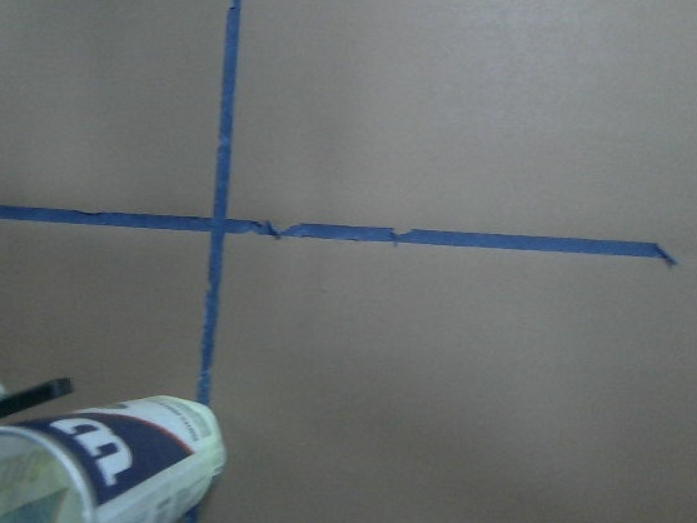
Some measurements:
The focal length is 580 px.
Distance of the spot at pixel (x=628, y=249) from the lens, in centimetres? Approximately 40.3 centimetres.
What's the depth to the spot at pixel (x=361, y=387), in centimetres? About 40.7 centimetres from the camera.
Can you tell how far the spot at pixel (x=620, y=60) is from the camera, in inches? Around 16.0 inches.
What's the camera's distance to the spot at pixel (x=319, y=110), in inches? 16.4 inches, roughly.
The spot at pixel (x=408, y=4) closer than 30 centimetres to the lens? no
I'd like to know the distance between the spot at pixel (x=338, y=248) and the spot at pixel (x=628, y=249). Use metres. Somewhere around 0.200 metres.
